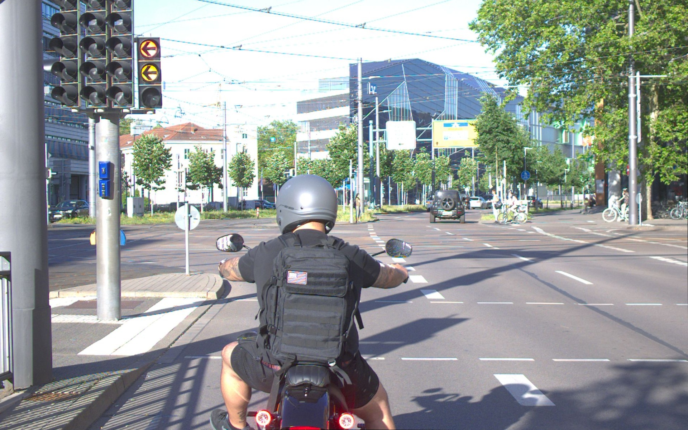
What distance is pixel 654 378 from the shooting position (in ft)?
34.0

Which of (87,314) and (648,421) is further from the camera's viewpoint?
(87,314)

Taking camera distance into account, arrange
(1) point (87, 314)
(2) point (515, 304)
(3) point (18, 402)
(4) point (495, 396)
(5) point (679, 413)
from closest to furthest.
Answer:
(3) point (18, 402), (5) point (679, 413), (4) point (495, 396), (1) point (87, 314), (2) point (515, 304)

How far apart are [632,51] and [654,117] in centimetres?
360

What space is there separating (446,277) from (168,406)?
43.6 feet

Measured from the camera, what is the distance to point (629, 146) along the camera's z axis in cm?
6596

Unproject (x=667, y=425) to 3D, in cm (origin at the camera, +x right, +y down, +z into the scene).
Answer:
(218, 143, 822)

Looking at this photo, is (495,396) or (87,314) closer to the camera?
(495,396)

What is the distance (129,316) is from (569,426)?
7163 mm

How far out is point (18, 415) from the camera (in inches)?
316

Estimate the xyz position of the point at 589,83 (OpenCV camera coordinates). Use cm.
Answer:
(1404, -716, 6956)

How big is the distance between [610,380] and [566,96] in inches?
2311

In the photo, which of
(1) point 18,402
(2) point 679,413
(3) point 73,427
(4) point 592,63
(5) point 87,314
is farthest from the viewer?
(4) point 592,63

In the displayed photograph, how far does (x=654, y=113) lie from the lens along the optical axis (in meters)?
63.9

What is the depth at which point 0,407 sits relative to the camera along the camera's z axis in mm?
7913

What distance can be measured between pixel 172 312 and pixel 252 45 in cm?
1828

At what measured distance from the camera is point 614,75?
64633 mm

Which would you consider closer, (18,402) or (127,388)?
(18,402)

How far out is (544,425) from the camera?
8.20 m

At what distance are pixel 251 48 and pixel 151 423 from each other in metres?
25.3

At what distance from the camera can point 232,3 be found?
1212 inches

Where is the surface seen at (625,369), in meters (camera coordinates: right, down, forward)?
(2.47, 1.38, 10.69)

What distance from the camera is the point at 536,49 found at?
6499cm
